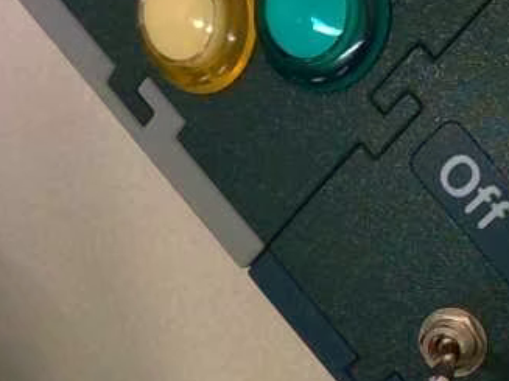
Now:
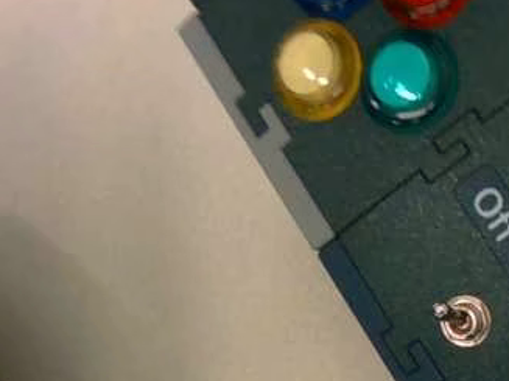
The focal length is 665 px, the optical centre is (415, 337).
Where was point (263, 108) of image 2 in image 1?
[143, 84]
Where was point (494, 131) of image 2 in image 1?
[452, 67]
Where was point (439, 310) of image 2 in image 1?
[416, 331]
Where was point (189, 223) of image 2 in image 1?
[113, 223]
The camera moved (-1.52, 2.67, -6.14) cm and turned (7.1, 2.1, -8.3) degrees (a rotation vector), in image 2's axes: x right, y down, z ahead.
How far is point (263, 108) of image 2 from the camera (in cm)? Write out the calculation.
In image 1: (143, 84)
Lens distortion: small
With the camera's turn undone = (143, 84) rotated by (-7.1, -2.1, 8.3) degrees = (159, 135)
Parallax in x = 159 − 263 = -104 px
Pixels from centre = 159 − 415 = -256 px
Depth = (focal length × move right − pixels from centre × move ahead) / parallax = (665 × (-1.52) − (-256) × (-6.14)) / (-104) = (-1010.8 − 1571.84) / (-104) = -2582.64 / (-104) = 24.8 cm
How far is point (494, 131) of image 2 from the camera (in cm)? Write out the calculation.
In image 1: (452, 67)
Lens distortion: small
With the camera's turn undone = (452, 67) rotated by (-7.1, -2.1, 8.3) degrees = (458, 165)
Parallax in x = 458 − 494 = -36 px
Pixels from centre = 458 − 415 = 43 px
Depth = (focal length × move right − pixels from centre × move ahead) / parallax = (665 × (-1.52) − 43 × (-6.14)) / (-36) = (-1010.8 − (-264.02)) / (-36) = -746.78 / (-36) = 20.7 cm
